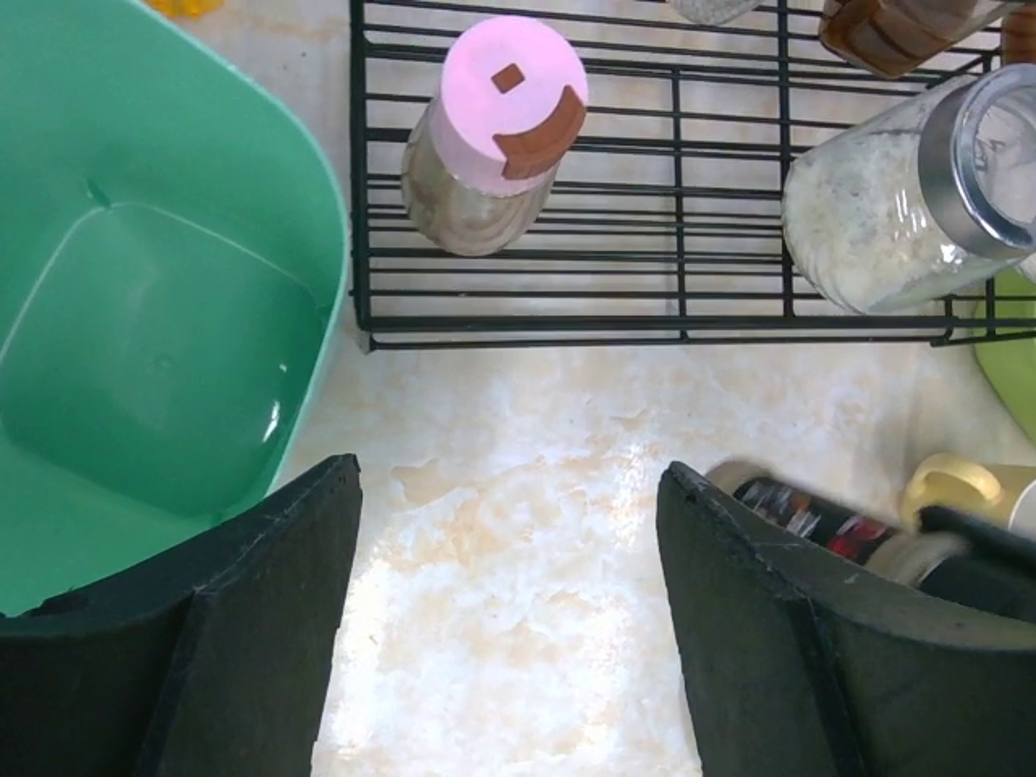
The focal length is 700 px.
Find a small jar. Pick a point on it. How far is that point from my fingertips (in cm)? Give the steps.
Where the fingertips would meet: pixel (501, 479), depth ≈ 14.9 cm
Small jar: pixel (955, 186), depth ≈ 24.8 cm
Forward = object depth − fingertip depth = 24.8 − 14.9 = 9.9 cm
Right of the fingertips ≈ 16.3 cm
Down from the fingertips ≈ -9.2 cm
Straight-line distance = √(forward² + right² + down²) = √(9.9² + 16.3² + (-9.2)²) = 21.2 cm
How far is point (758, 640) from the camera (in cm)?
8.9
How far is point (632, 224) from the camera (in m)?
0.48
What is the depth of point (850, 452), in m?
0.52
